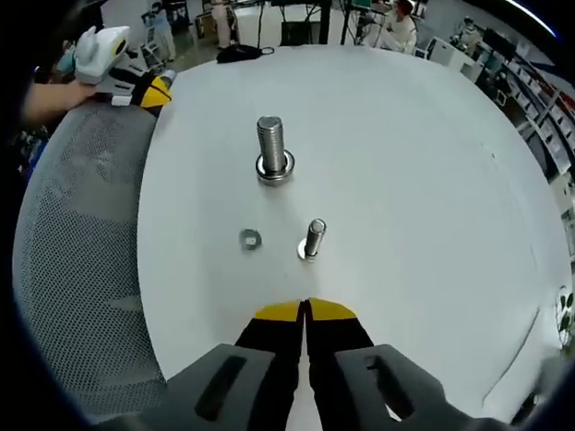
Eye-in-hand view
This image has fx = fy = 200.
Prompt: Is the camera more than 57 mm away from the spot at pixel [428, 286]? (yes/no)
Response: Yes.

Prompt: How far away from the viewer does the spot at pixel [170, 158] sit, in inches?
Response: 8 in.

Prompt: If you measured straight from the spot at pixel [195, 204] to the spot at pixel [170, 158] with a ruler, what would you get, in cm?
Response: 9 cm.

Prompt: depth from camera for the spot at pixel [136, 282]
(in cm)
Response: 15 cm.

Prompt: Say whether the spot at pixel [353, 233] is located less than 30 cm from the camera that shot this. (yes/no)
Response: Yes.

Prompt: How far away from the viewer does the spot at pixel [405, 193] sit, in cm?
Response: 17 cm.

